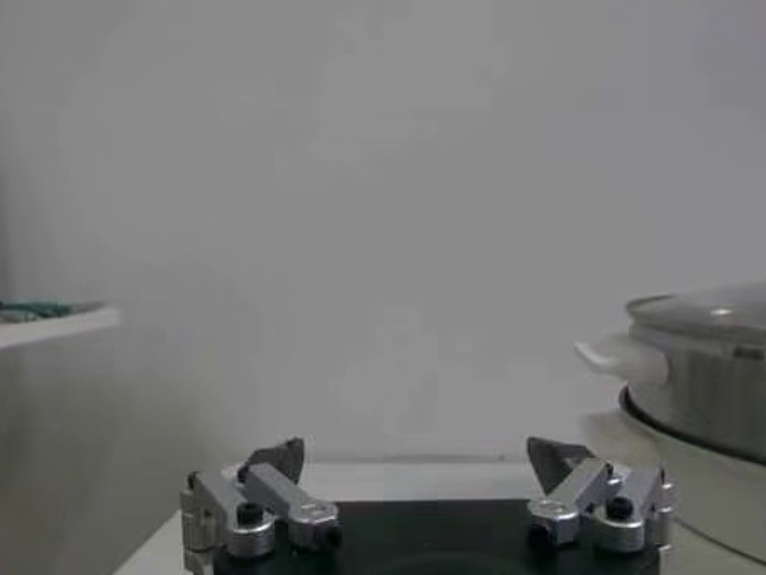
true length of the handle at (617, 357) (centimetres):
6.4
